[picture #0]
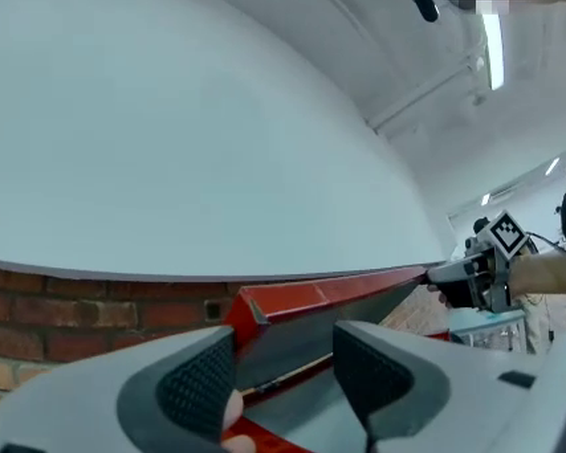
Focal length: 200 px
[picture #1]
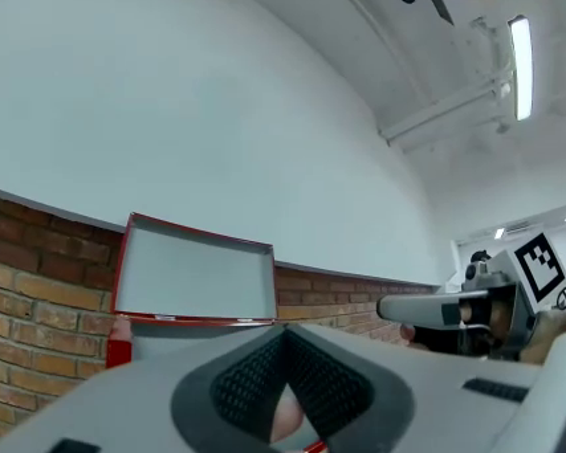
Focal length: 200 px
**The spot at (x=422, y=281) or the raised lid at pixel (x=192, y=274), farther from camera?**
The spot at (x=422, y=281) is farther.

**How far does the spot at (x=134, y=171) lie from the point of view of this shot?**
Its depth is about 38.9 cm.

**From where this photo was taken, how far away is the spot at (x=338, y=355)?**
About 7.1 cm.

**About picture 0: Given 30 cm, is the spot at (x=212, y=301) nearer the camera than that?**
Nope.

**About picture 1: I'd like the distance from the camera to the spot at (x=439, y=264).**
Looks like 260.1 cm.

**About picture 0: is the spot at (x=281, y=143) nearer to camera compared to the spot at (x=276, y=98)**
Yep.

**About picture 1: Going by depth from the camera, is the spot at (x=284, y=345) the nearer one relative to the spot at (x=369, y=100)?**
Yep.

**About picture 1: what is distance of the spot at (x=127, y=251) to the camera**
34.1 cm.

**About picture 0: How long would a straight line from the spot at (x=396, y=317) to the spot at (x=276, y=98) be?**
Close to 126.6 cm.

